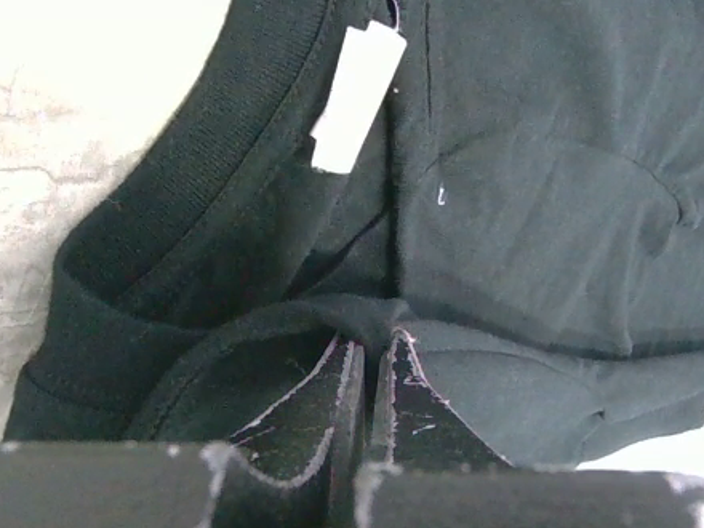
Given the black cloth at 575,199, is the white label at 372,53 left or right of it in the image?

left

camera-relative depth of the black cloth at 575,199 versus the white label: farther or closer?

farther

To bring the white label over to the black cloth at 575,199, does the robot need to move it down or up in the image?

down

